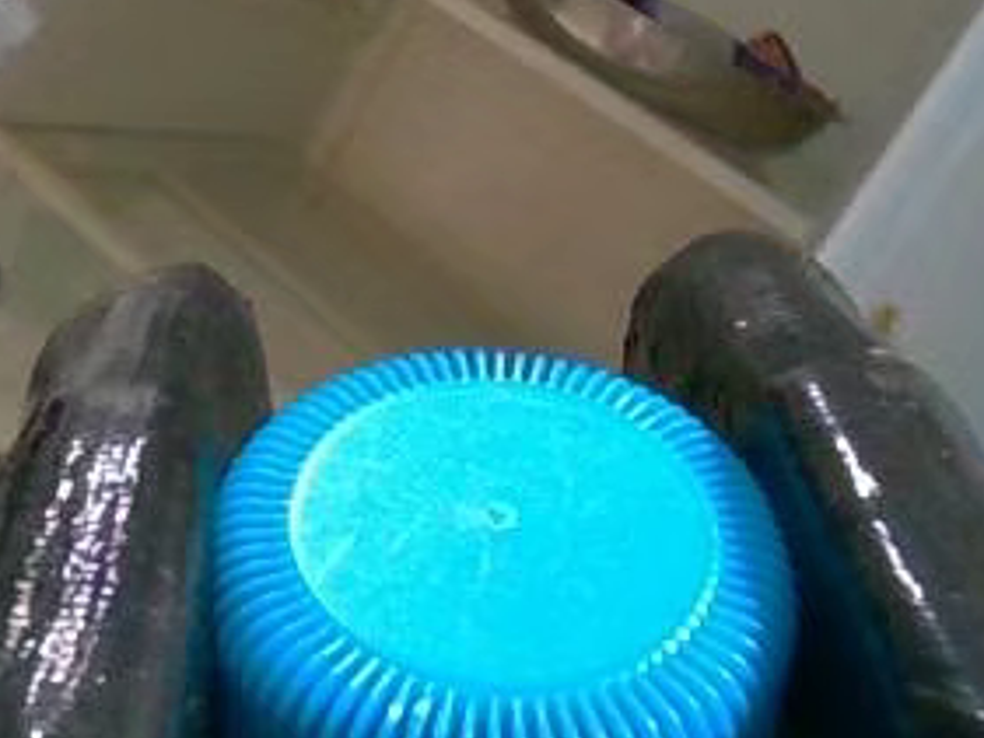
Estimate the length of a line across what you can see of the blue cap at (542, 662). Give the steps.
Actual size ≈ 2.7 cm
Endpoints: (222, 662), (786, 662)
Size in pixels = 786 − 222 = 564 px
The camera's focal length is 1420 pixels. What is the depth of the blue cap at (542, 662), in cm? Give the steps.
Distance from the camera = focal length × actual size / size in pixels = 1420 × 2.7 / 564 = 6.8 cm
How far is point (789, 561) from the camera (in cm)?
7.1
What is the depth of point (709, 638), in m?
0.066
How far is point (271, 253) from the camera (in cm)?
79.2
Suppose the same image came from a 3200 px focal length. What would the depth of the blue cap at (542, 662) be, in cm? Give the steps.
Distance from the camera = focal length × actual size / size in pixels = 3200 × 2.7 / 564 = 15.3 cm
